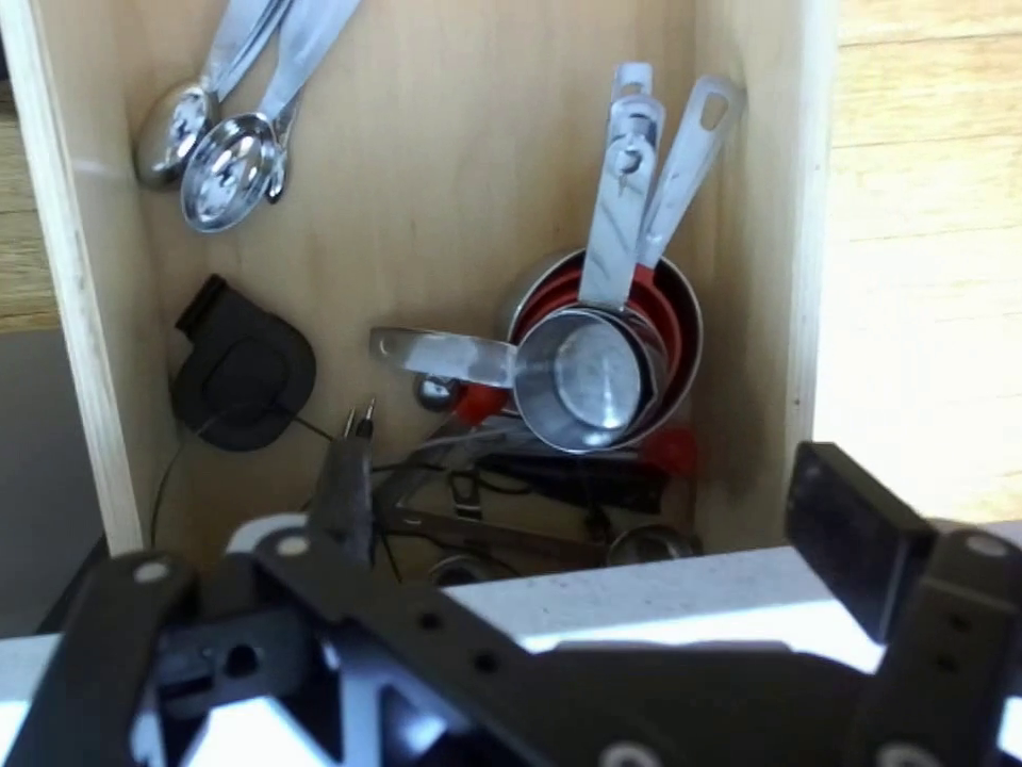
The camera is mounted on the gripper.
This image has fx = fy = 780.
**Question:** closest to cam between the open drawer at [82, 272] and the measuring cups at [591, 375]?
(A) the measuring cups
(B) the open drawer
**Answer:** B

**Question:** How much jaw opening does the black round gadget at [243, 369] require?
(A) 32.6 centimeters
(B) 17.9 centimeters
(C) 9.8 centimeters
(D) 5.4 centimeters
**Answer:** D

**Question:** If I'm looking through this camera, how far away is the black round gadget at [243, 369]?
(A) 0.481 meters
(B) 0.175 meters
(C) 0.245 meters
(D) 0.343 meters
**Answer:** D

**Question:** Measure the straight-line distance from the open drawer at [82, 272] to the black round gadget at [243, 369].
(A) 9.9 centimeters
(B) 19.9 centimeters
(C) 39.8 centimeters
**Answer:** A

